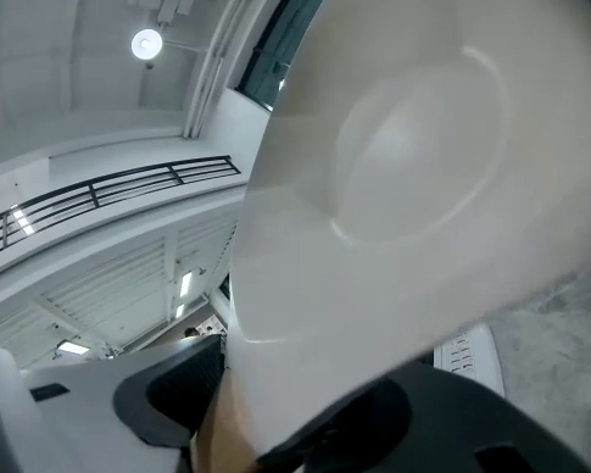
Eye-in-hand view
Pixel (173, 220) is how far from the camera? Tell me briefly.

Looks like 1.82 m.

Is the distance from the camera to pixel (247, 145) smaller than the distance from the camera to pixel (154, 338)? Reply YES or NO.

YES

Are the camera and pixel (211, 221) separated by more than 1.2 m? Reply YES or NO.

YES

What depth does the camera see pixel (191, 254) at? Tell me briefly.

It's 3.28 m away.

